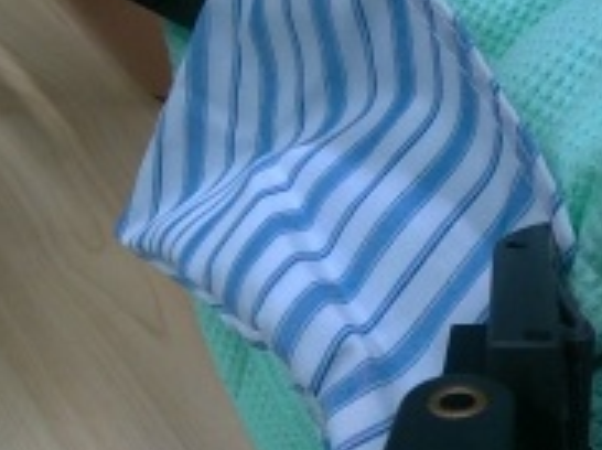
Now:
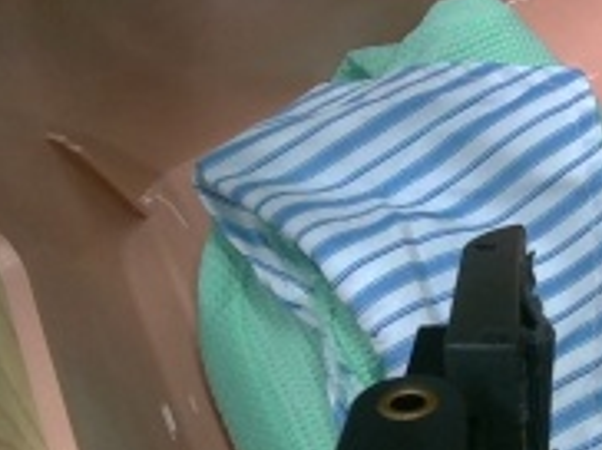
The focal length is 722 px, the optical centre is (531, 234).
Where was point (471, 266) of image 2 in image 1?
on the gripper
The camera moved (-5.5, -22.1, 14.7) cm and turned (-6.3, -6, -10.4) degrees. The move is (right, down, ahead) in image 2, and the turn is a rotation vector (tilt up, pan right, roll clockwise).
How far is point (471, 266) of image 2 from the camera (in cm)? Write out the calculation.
Same point in image 1: it moves with the camera, so can't triangulate
Depth ~ 9.0 cm
